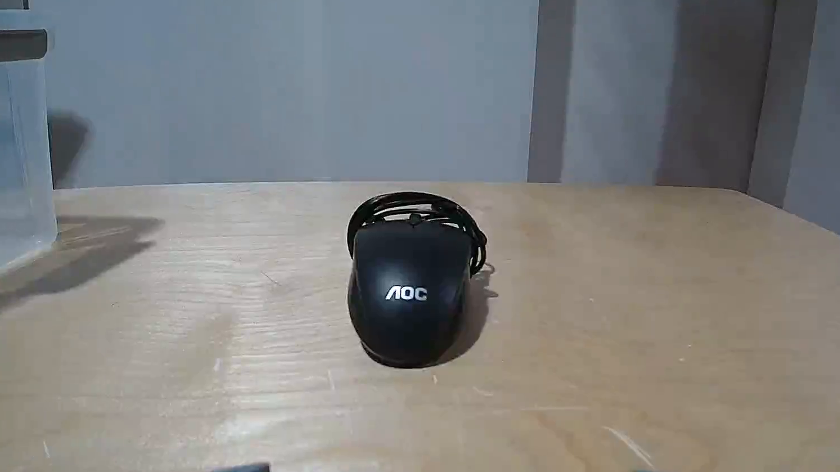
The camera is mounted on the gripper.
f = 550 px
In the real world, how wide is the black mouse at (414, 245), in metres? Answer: ~0.053m
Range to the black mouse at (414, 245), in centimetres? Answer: ~25.2cm
